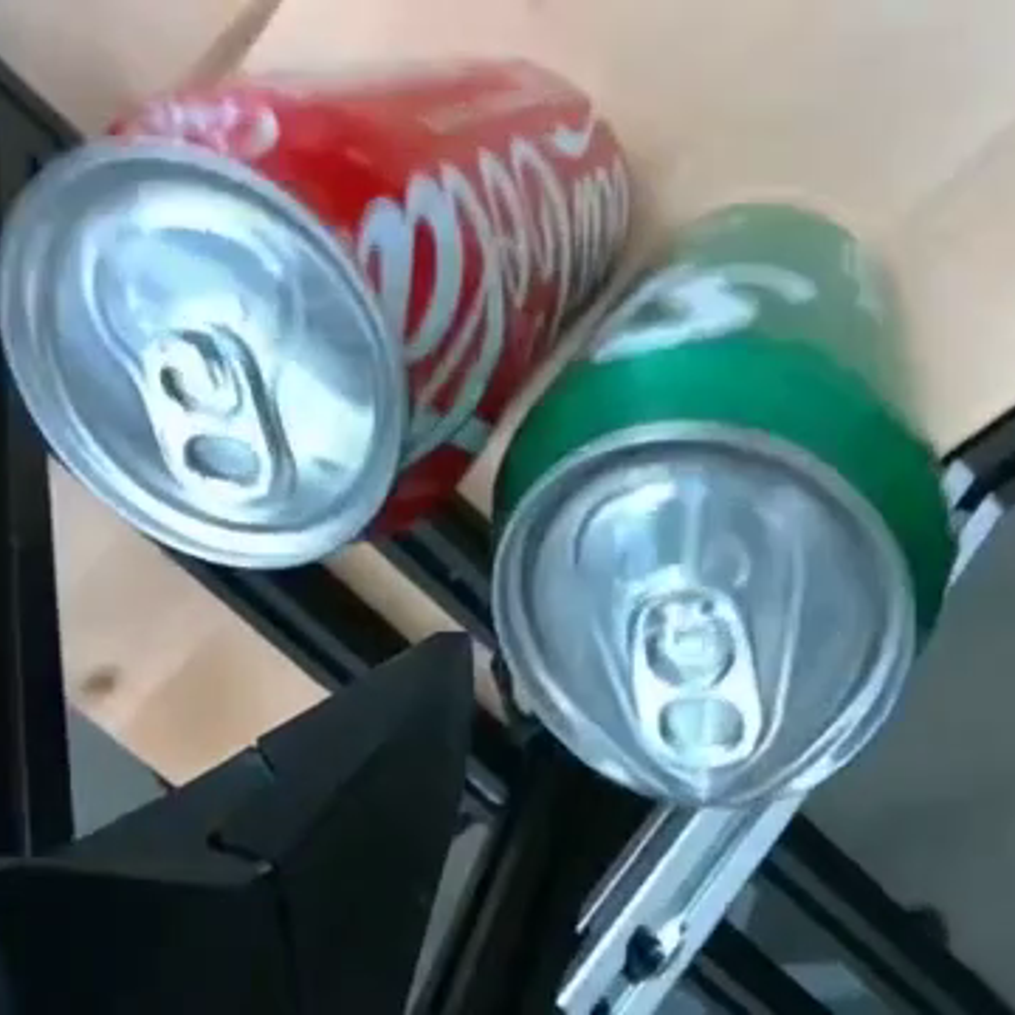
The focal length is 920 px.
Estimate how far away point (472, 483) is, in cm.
24.9
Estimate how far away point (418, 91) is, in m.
0.133
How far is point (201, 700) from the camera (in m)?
0.309
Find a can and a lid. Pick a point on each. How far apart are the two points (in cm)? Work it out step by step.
Can: at (303, 263), depth ≈ 10.0 cm
Lid: at (201, 348), depth ≈ 10.6 cm
Difference across the image ≈ 1.6 cm
Depth difference = 10.6 − 10.0 = 0.6 cm
Total distance = √(difference across the image² + depth difference²) = √(1.6² + 0.6²) = 1.7 cm
